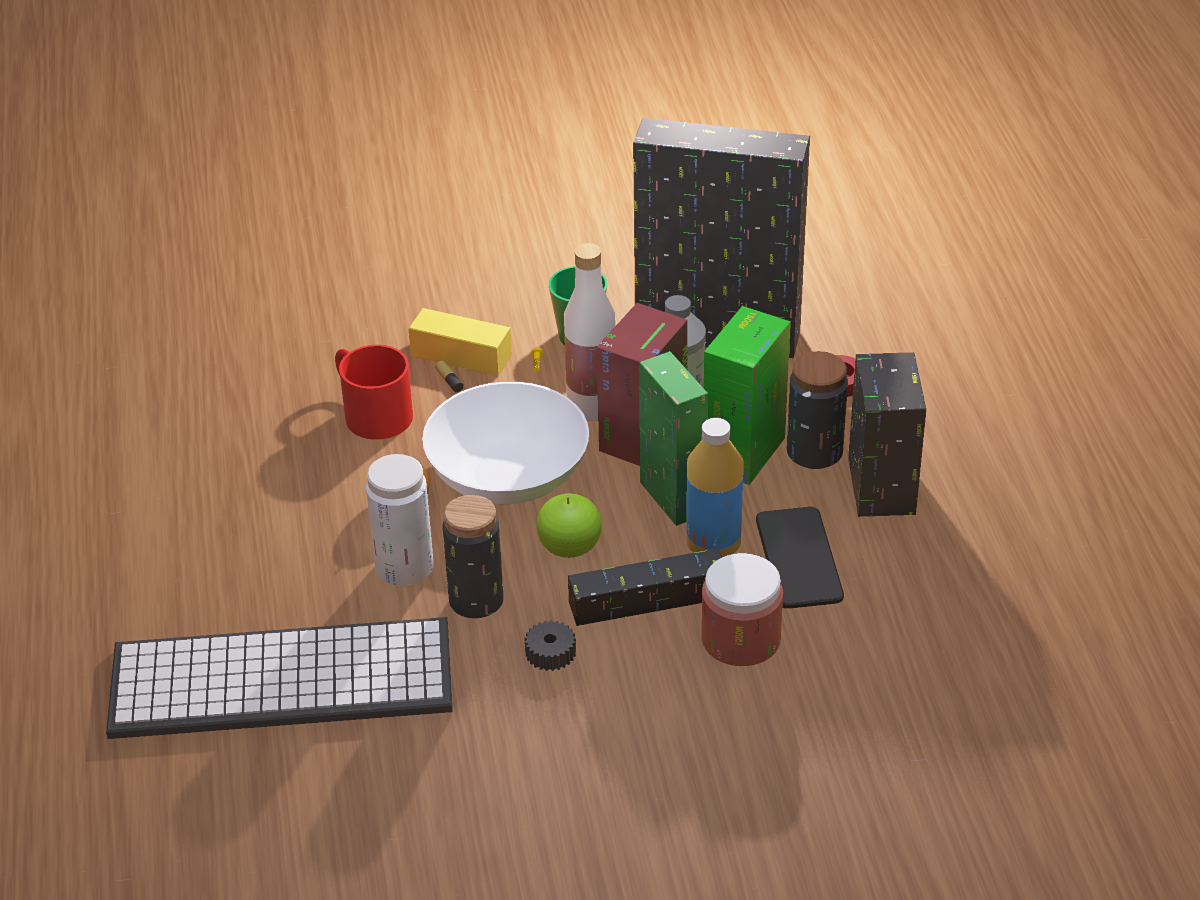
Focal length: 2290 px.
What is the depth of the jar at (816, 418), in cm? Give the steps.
True size: about 14.0 cm
Opposite edges: (814, 468), (820, 351)
Apparent size = sqrt((820 - 814)^2 + (468 - 351)^2) = 117 px
Distance from the camera = focal length * true size / apparent size = 2290 * 14.0 / 117 = 274.0 cm
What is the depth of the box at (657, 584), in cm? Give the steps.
True size: about 15.1 cm
Opposite edges: (569, 601), (705, 576)
Apparent size = sqrt((705 - 569)^2 + (601 - 576)^2) = 138 px
Distance from the camera = focal length * true size / apparent size = 2290 * 15.1 / 138 = 250.6 cm
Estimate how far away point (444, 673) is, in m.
2.421
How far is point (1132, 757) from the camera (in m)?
2.335
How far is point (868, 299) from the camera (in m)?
2.912
